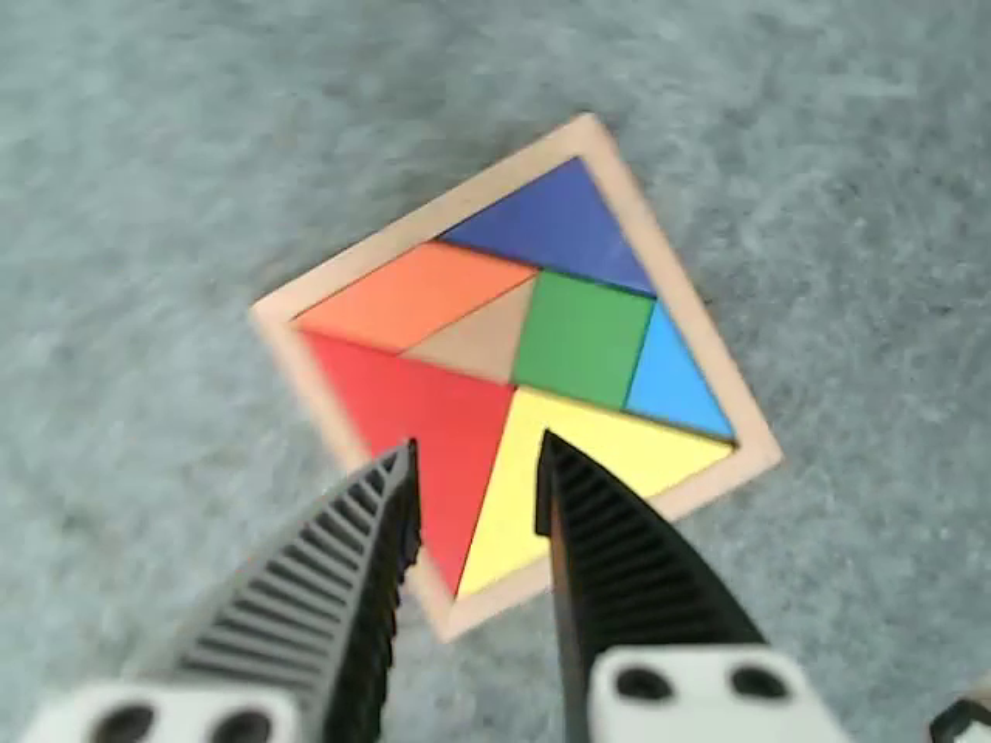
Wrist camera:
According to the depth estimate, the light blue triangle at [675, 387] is 21.3 centimeters from the camera.
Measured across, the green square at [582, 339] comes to 3.7 centimeters.
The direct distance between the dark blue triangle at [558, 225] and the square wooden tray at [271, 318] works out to 9.3 centimeters.
